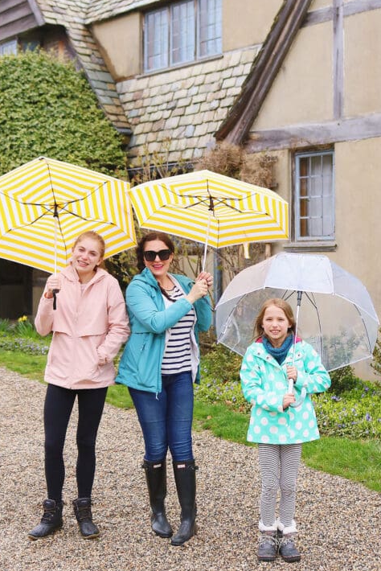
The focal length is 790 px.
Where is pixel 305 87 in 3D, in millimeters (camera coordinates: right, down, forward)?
(1502, -2599, 10296)

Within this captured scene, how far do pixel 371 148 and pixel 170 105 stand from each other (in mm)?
4892

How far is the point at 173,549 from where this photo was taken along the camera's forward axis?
15.8ft

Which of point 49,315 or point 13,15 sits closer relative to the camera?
point 49,315

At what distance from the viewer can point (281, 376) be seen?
4.66 meters

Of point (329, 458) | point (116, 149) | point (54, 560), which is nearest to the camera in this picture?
point (54, 560)

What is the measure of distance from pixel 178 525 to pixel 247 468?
4.55 ft

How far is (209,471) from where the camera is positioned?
21.3ft

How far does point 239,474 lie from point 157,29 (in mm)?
10207

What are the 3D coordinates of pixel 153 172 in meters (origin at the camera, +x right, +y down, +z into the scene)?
(-0.60, -1.81, 12.62)

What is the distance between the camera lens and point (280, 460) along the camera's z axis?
4.72 metres

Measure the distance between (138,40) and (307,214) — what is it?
5.95 m

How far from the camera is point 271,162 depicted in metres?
10.7

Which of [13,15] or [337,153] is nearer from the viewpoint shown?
[337,153]

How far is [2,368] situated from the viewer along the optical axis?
12.1m

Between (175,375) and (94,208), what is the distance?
1.26 meters

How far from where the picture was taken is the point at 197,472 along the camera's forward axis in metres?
6.51

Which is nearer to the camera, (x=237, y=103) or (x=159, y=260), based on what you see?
(x=159, y=260)

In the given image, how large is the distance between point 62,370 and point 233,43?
364 inches

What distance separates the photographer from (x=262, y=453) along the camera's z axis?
4718 mm

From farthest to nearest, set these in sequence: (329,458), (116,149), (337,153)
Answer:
1. (116,149)
2. (337,153)
3. (329,458)

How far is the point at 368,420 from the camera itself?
7649 mm

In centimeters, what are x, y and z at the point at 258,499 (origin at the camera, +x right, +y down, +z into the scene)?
(49, 154, 573)
